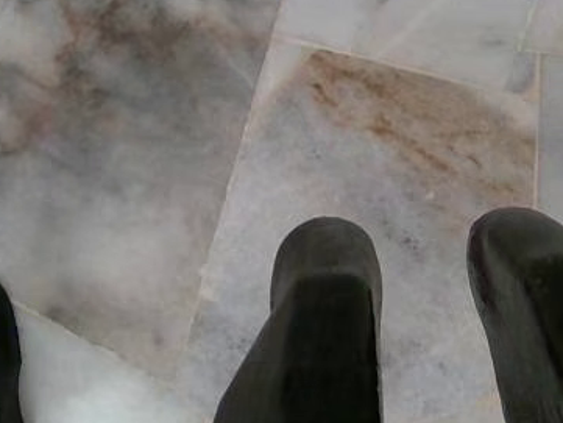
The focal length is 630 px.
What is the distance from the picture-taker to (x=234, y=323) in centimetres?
65.4

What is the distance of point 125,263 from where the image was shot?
665mm

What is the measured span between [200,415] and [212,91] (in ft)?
1.103

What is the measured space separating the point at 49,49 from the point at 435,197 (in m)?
0.438

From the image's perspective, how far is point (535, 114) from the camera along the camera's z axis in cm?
67.0

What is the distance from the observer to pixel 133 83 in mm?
685

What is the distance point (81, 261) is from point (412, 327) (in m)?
0.347

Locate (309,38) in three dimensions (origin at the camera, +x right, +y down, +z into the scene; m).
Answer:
(0.032, -0.187, 0.685)

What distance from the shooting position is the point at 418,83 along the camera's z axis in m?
0.677

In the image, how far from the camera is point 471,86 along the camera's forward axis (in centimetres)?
67.5

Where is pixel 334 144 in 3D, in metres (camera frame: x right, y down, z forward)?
(0.058, -0.071, 0.672)

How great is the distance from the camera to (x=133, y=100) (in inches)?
26.89

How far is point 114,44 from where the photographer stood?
69.1 cm

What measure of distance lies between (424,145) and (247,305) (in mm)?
253

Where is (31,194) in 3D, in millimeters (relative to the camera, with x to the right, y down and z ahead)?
(-254, -17, 676)

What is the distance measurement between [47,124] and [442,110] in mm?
417

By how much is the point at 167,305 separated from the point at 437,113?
35.0 centimetres

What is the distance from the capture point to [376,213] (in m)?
0.662
